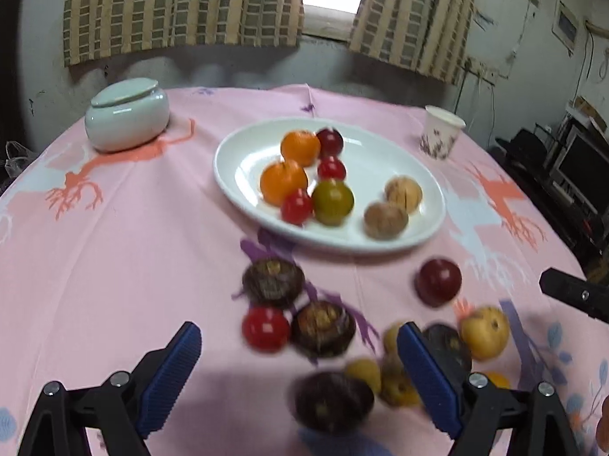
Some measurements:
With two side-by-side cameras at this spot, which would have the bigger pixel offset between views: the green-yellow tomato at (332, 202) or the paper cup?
The green-yellow tomato.
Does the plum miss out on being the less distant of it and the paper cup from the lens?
No.
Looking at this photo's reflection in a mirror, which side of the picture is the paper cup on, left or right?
Left.
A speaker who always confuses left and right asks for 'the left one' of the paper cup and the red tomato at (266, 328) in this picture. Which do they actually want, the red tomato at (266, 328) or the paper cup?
The paper cup.
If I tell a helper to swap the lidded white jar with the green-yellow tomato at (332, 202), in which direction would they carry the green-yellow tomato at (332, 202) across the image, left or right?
Left.
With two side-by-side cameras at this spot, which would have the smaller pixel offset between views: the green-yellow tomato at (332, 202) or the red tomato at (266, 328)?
The green-yellow tomato.
